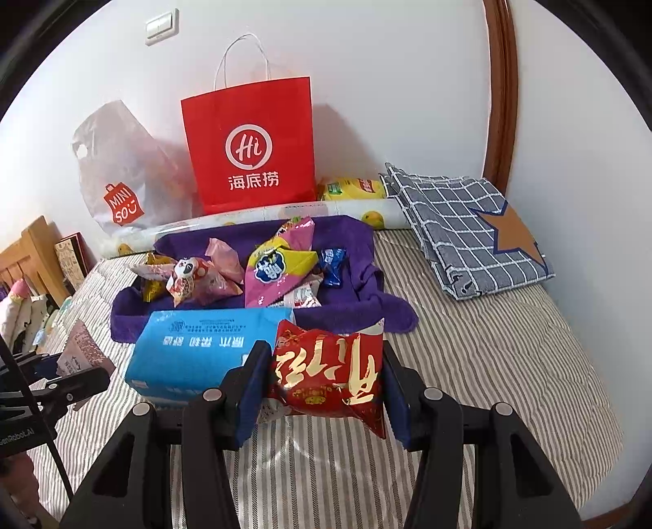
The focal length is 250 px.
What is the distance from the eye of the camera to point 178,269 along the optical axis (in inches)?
10.28

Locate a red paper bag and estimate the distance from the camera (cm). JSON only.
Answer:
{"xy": [250, 142], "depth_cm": 36.6}

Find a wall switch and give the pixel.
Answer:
(161, 27)

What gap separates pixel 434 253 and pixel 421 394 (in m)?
0.307

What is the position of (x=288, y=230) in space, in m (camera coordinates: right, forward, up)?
(-0.040, 0.296, 0.063)

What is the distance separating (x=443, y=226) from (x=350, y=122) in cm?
30.8

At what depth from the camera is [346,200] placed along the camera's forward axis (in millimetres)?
428

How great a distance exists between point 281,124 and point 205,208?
21.9 cm

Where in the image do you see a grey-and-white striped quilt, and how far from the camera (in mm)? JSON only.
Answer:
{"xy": [468, 366], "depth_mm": 224}

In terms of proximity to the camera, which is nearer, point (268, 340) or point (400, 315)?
point (268, 340)

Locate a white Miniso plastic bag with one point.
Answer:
[118, 171]

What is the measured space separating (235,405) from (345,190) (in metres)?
0.463

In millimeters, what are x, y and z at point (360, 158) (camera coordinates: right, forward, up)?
(86, 513, 280)

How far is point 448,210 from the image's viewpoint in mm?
402

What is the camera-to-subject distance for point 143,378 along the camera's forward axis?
159 mm

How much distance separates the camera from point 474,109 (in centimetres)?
41.6

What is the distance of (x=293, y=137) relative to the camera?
363mm

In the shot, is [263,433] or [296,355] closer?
[296,355]

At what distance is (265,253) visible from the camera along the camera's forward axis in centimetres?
27.5

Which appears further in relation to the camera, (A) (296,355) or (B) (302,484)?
(B) (302,484)

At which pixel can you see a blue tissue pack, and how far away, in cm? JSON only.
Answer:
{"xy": [200, 349], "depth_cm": 18.1}

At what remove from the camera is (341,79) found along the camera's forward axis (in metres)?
0.393

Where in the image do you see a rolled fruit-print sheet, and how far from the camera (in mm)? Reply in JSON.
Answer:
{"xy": [261, 215], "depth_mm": 400}
